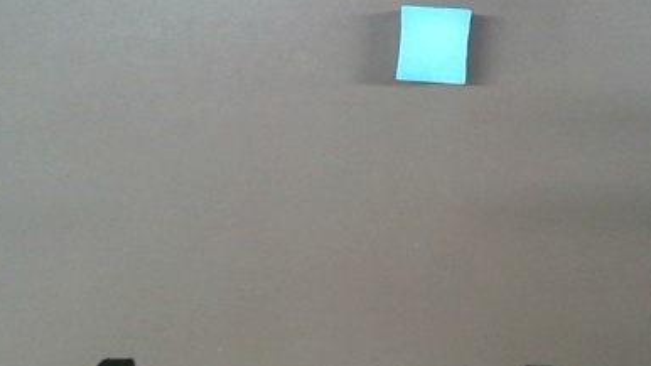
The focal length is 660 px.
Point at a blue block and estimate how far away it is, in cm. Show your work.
Location: (435, 34)
Endpoints: (431, 81), (437, 7)
Span in the image = √((437 − 431)² + (81 − 7)²) = 74 px
Actual span ≈ 6.1 cm
Distance from the camera = focal length × actual span ÷ span in the image = 660 × 6.1 ÷ 74 = 54.4 cm
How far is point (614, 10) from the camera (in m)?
0.587
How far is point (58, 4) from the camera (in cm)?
62.4
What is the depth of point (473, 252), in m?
0.634
